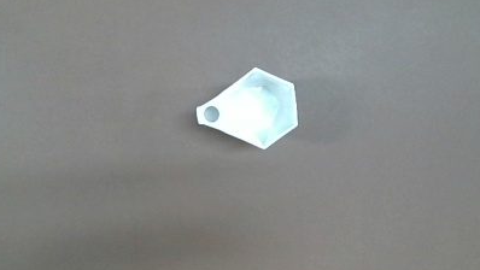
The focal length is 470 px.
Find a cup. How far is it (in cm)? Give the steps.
Pixel: (251, 109)
Endpoints: (219, 93), (297, 123)
Size in the image = √((297 − 219)² + (123 − 93)²) = 84 px
True size ≈ 10.2 cm
Distance = focal length × true size ÷ size in the image = 470 × 10.2 ÷ 84 = 57.1 cm
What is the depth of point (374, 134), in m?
0.604
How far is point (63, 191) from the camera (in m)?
0.623
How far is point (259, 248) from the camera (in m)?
0.629
